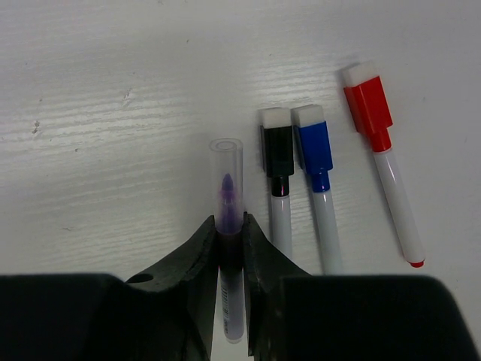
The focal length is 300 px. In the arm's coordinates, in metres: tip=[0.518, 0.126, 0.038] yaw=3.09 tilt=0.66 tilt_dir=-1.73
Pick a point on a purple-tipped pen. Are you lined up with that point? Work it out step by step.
Purple-tipped pen: pixel (228, 197)
Where the gripper would land if lowered straight down: (231, 221)
Error right in the image ≈ -0.002 m
Error up in the image ≈ 0.016 m
Image right, in the arm's axes = (cos(yaw), sin(yaw)) = (cos(3.09), sin(3.09)) = (-0.999, 0.052)
Image up, in the arm's axes = (-sin(yaw), cos(yaw)) = (-0.052, -0.999)
Move = error right * image right + error up * image up = -0.002 * (-0.999, 0.052) + 0.016 * (-0.052, -0.999) = (0.001, -0.016) m
New position = tip + move = (0.518, 0.126) + (0.001, -0.016) = (0.519, 0.110) m
Distance to move = sqrt(0.001^2 + (-0.016)^2) = 0.016 m
Lined up (within 0.02 m)? 0.016 < 0.02, so yes
